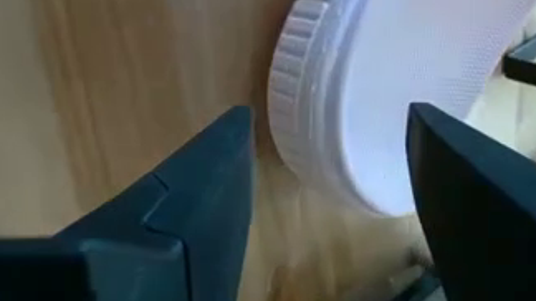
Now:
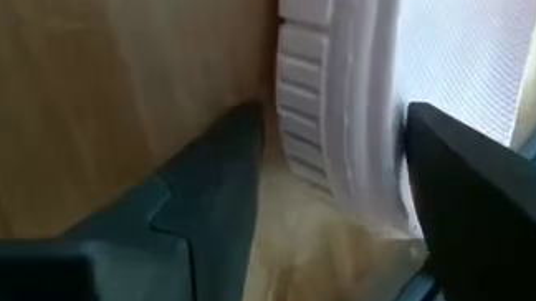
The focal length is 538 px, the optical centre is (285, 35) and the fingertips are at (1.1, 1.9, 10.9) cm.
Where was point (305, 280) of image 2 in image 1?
[296, 281]
